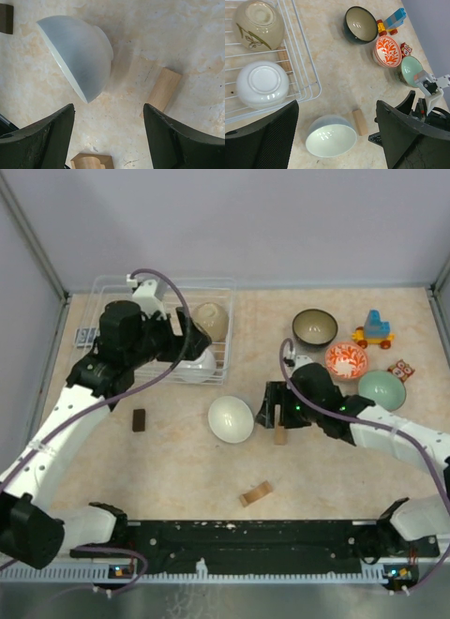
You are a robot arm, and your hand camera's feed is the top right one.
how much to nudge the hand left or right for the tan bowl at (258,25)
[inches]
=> left 6 in
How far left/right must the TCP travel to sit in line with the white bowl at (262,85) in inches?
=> left 6 in
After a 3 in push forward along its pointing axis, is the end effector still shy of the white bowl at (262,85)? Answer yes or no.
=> yes
